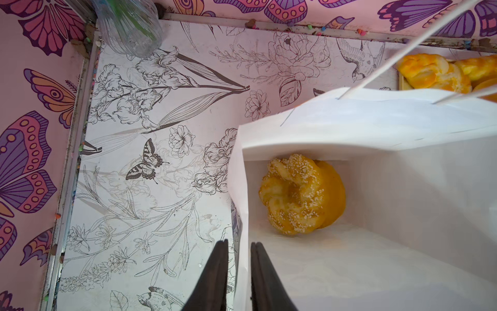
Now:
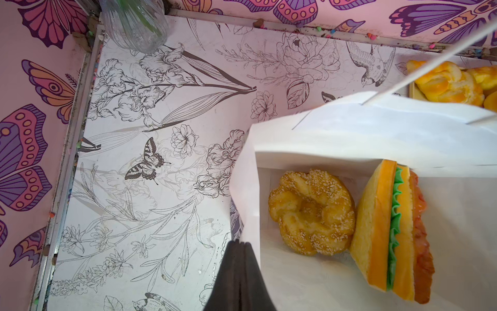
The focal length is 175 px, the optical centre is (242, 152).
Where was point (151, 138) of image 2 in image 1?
[149, 140]
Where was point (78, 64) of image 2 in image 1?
[77, 70]
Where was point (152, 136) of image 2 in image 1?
[150, 138]
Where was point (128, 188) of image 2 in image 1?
[129, 188]
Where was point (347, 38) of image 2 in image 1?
[337, 34]
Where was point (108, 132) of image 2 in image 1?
[108, 135]
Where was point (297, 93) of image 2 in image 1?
[289, 91]
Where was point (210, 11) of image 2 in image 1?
[203, 14]
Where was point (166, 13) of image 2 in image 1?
[160, 18]
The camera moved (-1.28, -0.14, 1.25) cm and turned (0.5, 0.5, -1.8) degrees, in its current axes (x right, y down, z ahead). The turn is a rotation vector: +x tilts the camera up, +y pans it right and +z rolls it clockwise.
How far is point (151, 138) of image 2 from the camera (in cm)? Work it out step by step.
In image 1: (149, 140)
Lens distortion: small
Corrected for the turn = (149, 140) rotated by (-0.5, -0.5, 1.8) degrees = (147, 139)
Shift in x = 147 − 151 = -4 px, too small to triangulate
Depth ≈ 35.3 cm
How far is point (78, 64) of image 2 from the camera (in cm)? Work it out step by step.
In image 1: (77, 70)
Lens distortion: small, but non-square pixels can throw off triangulation
Depth ≈ 40.0 cm
